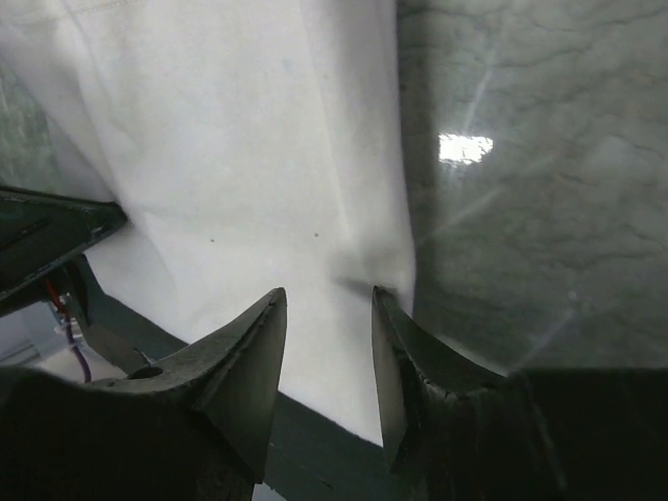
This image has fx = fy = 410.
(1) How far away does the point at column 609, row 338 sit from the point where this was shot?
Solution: The point at column 609, row 338 sits about 11.2 centimeters away.
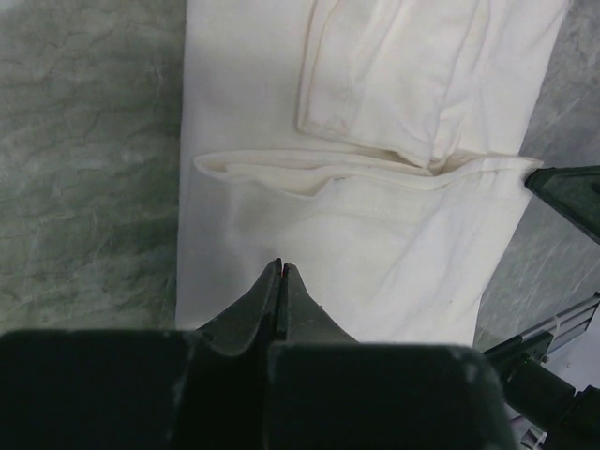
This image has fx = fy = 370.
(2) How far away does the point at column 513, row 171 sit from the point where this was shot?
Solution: The point at column 513, row 171 sits about 24.9 centimeters away.
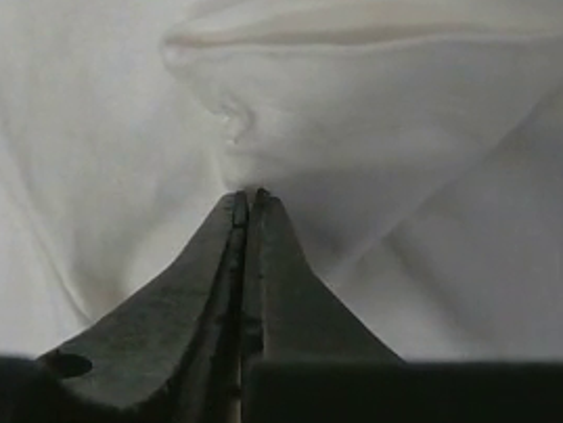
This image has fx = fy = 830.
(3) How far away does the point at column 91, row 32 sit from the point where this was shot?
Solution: The point at column 91, row 32 sits about 14.8 centimeters away.
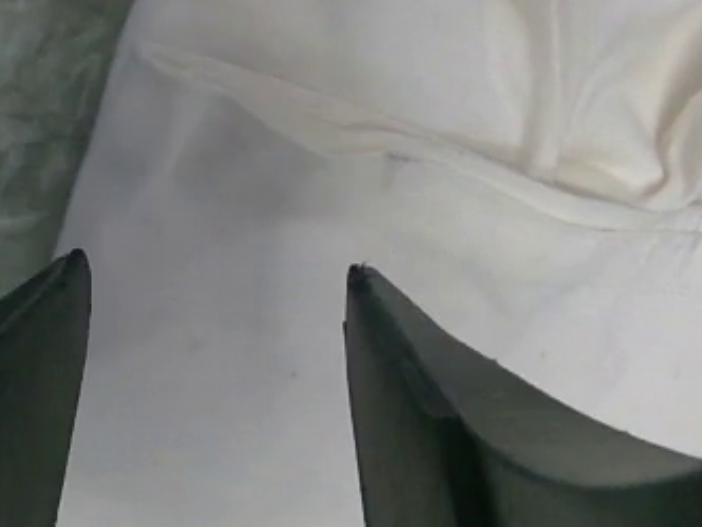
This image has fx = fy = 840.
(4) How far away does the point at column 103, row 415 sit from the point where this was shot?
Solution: The point at column 103, row 415 sits about 19.7 centimeters away.
